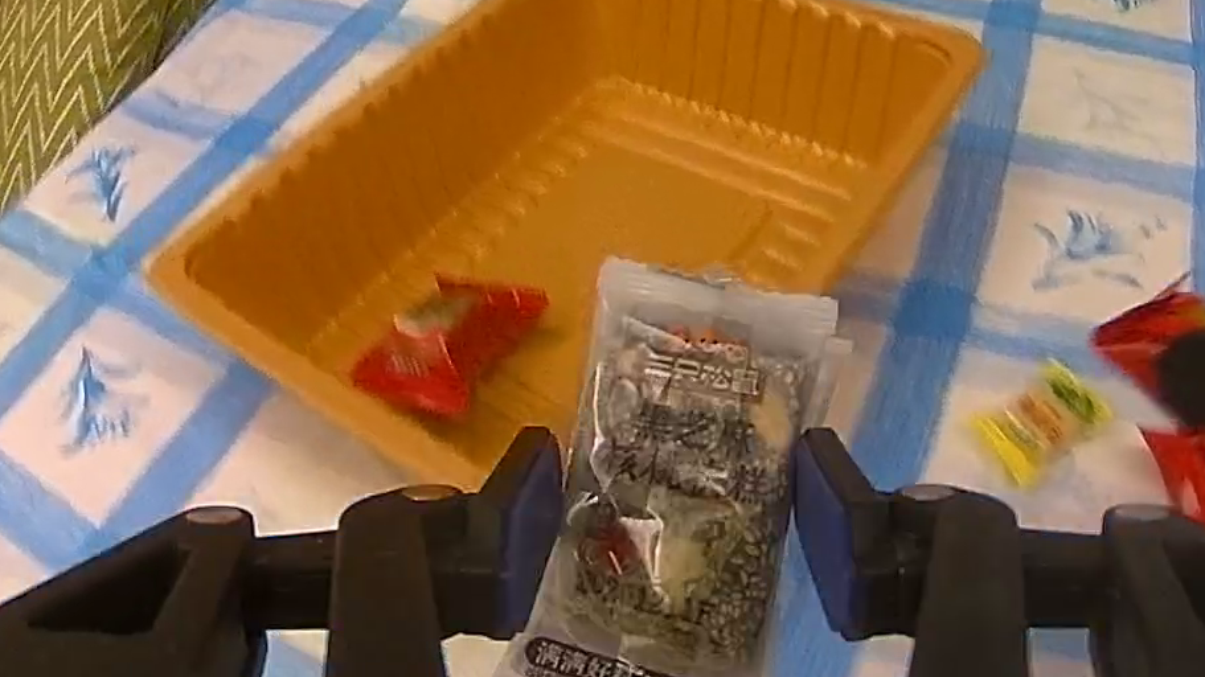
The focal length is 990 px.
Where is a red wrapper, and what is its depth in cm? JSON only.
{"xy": [435, 353], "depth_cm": 32.4}
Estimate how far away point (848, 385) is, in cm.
34.4
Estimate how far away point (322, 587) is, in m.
0.088
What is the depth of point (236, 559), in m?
0.083
